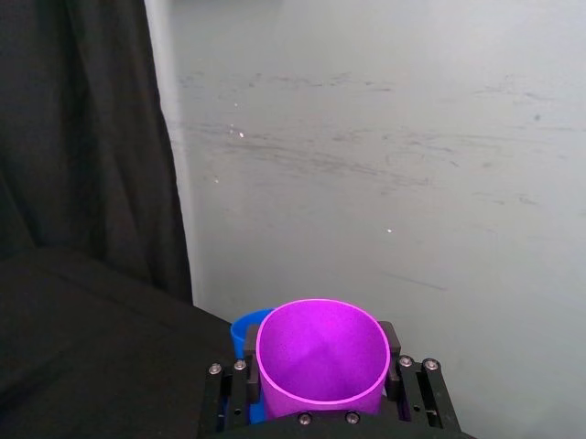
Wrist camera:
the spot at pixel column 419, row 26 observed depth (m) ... 0.494
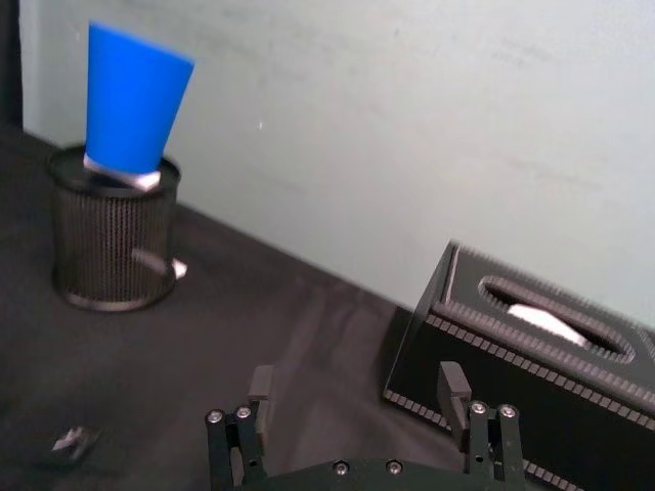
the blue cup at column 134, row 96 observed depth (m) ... 0.240
